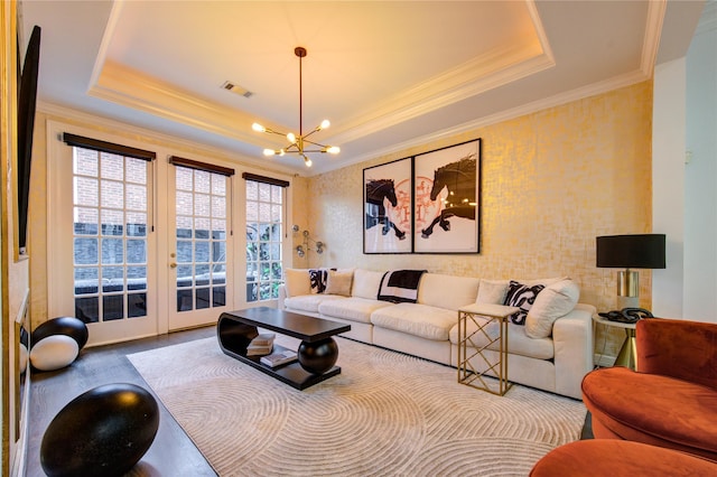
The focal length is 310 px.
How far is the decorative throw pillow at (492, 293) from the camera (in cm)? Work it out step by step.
Endpoints: (477, 291), (507, 291)
Physical size ~ 30.4 cm
Size in the image = 507 - 477 = 30 px
Distance = focal length * physical size / size in the image = 310 * 30.4 / 30 = 314.1 cm
